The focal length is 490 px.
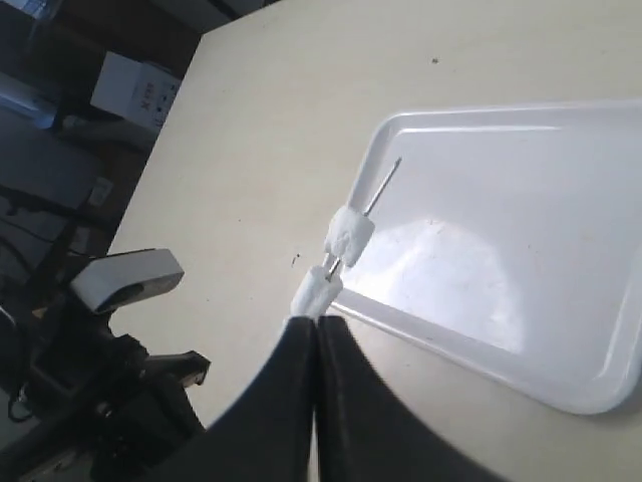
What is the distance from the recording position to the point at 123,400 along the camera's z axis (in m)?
0.262

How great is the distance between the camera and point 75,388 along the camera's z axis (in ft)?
0.837

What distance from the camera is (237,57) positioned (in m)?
0.817

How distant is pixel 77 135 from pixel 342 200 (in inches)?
63.10

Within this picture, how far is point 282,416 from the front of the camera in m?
0.075

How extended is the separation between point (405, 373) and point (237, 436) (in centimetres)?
31.2

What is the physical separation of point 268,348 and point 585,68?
1.171ft

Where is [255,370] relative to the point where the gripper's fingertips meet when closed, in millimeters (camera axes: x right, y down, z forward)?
(-63, 115, 367)

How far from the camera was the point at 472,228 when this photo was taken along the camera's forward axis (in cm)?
36.4

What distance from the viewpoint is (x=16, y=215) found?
1551mm

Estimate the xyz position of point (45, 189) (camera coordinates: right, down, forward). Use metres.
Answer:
(-0.910, -0.101, 1.658)

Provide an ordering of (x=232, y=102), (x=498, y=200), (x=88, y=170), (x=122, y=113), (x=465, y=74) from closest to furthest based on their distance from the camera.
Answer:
(x=498, y=200)
(x=465, y=74)
(x=232, y=102)
(x=122, y=113)
(x=88, y=170)

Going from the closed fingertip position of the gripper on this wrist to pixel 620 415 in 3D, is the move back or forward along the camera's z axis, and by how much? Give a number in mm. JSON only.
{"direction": "forward", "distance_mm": 138}

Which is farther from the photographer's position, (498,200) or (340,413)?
(498,200)

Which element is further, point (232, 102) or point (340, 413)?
point (232, 102)

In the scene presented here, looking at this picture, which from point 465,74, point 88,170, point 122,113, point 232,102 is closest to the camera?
point 465,74

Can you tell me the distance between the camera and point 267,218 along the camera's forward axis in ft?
1.880

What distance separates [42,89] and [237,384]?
6.426ft

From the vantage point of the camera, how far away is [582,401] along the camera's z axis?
0.268m

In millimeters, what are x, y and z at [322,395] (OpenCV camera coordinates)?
(1, 33, 93)

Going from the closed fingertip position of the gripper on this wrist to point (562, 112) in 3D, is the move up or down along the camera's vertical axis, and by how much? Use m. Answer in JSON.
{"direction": "up", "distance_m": 0.105}

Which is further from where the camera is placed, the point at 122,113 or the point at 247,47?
the point at 122,113

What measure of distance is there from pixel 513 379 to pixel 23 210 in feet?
4.918

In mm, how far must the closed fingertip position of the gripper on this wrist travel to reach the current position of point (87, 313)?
189

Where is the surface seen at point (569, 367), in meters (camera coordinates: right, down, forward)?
(0.142, 0.083, 0.283)

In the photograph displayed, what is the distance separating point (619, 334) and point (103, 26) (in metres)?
1.712

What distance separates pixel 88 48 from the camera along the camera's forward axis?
1.624 meters
